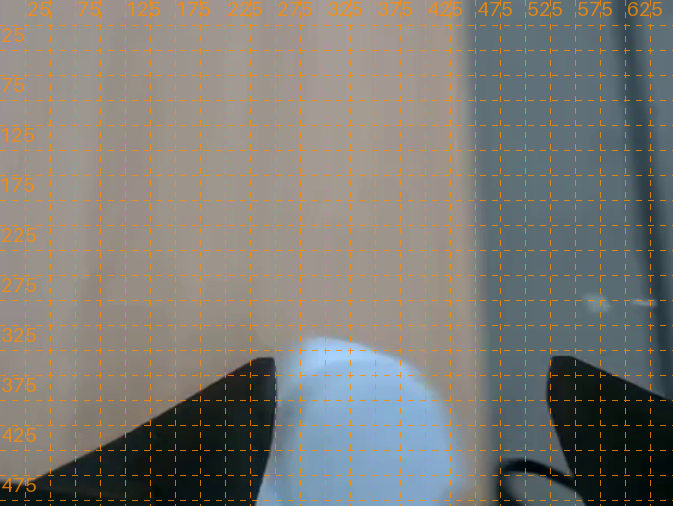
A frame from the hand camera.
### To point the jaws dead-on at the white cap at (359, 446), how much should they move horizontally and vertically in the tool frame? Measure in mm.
Left 11 millimeters / down 13 millimeters.

